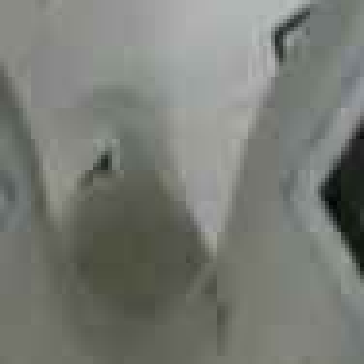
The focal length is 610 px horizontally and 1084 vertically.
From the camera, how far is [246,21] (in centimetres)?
17.1

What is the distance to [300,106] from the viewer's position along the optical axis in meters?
0.06

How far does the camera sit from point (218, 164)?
0.17 meters

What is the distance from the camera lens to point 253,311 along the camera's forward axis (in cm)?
6.6

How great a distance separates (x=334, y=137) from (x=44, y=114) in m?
0.12

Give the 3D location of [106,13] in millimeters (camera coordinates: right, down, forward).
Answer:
(-21, -26, 169)

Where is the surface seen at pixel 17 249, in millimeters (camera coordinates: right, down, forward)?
(-17, 4, 61)

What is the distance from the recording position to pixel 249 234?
0.217 ft

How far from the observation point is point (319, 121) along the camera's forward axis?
63mm

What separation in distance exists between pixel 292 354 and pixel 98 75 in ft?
0.37

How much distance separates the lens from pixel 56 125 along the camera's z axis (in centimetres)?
17.1

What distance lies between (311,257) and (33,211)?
0.03 m

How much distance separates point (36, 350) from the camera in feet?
0.21

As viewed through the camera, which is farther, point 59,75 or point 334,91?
point 59,75

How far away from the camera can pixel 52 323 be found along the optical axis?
2.48 inches

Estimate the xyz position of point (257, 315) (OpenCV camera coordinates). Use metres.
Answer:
(0.008, 0.008, 0.066)

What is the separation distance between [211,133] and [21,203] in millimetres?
111

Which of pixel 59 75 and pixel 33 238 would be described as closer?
pixel 33 238
